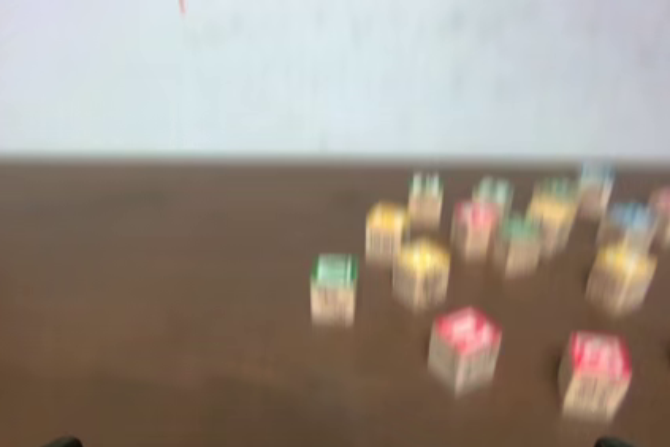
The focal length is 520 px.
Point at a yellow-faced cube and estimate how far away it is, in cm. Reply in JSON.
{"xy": [425, 260], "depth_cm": 36.6}
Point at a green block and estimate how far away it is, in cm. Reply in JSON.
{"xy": [336, 268], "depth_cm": 35.9}
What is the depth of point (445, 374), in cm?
31.2
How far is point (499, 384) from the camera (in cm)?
31.0
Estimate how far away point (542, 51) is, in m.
0.522
